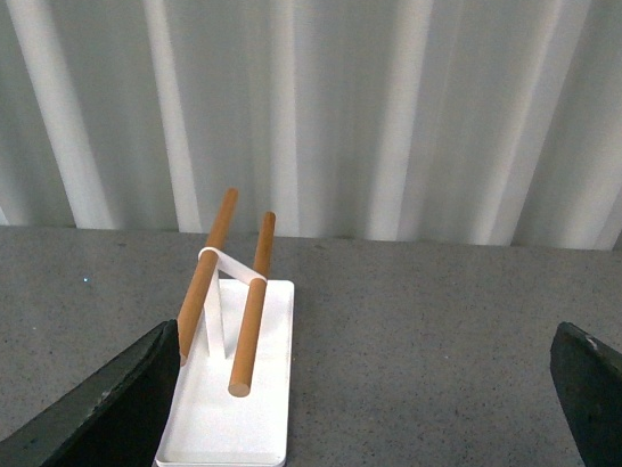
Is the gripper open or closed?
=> It is wide open.
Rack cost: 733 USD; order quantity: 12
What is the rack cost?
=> The rack cost is 733 USD.
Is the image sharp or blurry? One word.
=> Sharp
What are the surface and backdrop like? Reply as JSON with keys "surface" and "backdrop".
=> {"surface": "dark grey, speckled", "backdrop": "light grey curtain"}
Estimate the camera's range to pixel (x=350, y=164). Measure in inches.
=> about 25.7 inches
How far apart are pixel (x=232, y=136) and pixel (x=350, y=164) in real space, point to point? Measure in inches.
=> about 6.7 inches
